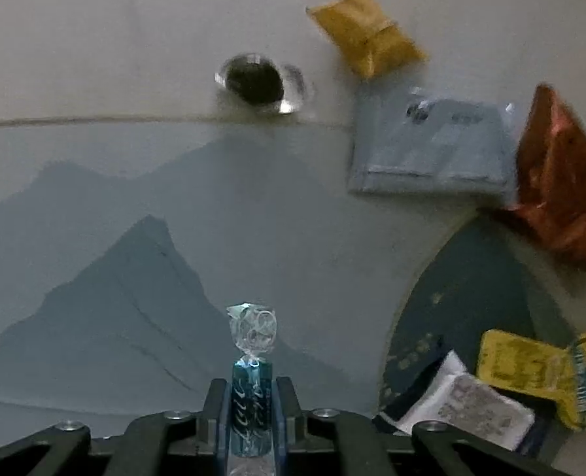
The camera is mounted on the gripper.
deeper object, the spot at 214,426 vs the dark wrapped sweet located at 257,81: the dark wrapped sweet located at 257,81
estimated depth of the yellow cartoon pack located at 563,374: 0.213 metres
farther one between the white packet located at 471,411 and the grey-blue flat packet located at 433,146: the grey-blue flat packet
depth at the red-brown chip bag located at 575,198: 0.214 metres
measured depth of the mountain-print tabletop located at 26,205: 0.215 metres
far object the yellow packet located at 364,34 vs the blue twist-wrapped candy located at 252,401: the yellow packet
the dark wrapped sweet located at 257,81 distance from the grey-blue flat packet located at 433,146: 0.092 metres
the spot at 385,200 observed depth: 0.238 metres
